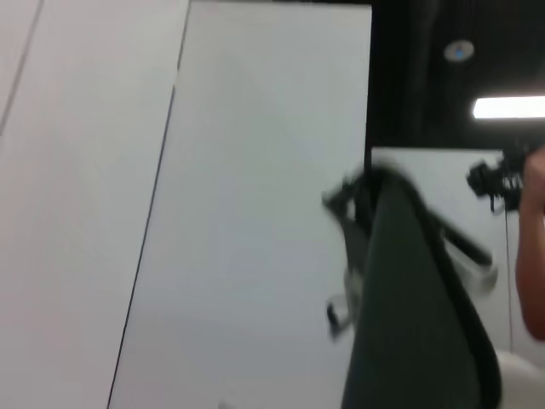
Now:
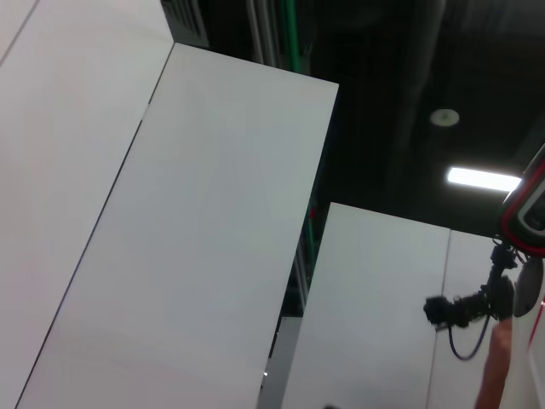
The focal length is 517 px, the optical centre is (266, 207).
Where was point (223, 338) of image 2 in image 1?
[307, 294]
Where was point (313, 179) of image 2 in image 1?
[366, 114]
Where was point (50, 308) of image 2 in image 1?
[125, 294]
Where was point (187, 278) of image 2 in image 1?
[256, 239]
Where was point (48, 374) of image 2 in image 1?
[135, 361]
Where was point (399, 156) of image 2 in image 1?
[418, 100]
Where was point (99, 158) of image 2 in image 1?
[141, 132]
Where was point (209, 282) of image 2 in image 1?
[280, 240]
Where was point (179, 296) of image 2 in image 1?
[251, 259]
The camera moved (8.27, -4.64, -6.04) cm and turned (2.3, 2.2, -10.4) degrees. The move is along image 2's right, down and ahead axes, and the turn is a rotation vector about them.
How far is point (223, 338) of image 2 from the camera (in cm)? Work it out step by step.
Match in image 1: (307, 294)
Lens distortion: small
Without the rotation = (307, 294) rotated by (-2.3, -2.2, 10.4) degrees = (269, 319)
Parallax in x = 269 − 223 = 46 px
Pixels from centre = 269 − 266 = 3 px
Depth = (focal length × move right − pixels from centre × move ahead) / parallax = (517 × 8.27 − 3 × (-6.04)) / 46 = (4275.59 − (-18.12)) / 46 = 4293.71 / 46 = 93.3 cm
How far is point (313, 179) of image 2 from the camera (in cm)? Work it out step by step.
Match in image 1: (366, 114)
Lens distortion: small
Without the rotation = (366, 114) rotated by (-2.3, -2.2, 10.4) degrees = (358, 153)
Parallax in x = 358 − 313 = 45 px
Pixels from centre = 358 − 266 = 92 px
Depth = (focal length × move right − pixels from centre × move ahead) / parallax = (517 × 8.27 − 92 × (-6.04)) / 45 = (4275.59 − (-555.68)) / 45 = 4831.27 / 45 = 107.4 cm
